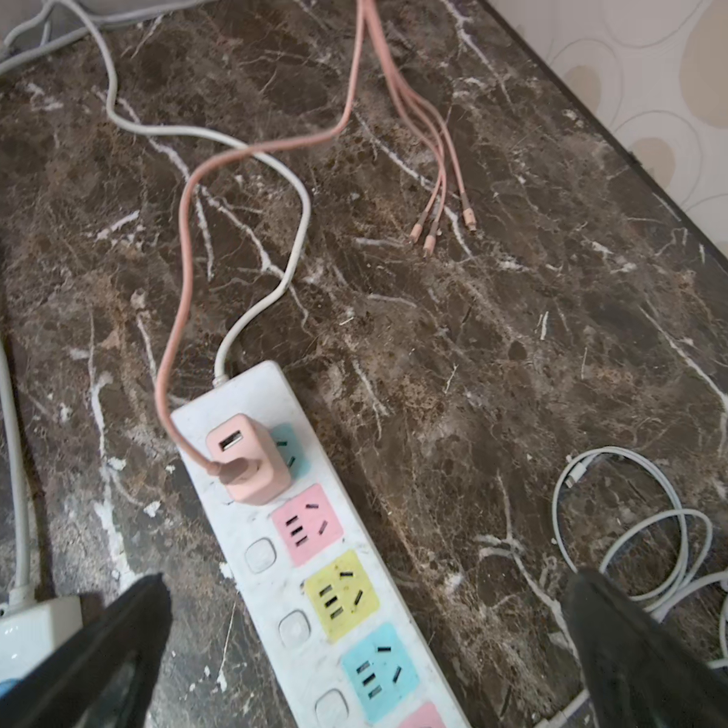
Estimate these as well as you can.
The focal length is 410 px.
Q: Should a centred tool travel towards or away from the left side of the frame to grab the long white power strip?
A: towards
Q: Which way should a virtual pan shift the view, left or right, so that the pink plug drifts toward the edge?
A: right
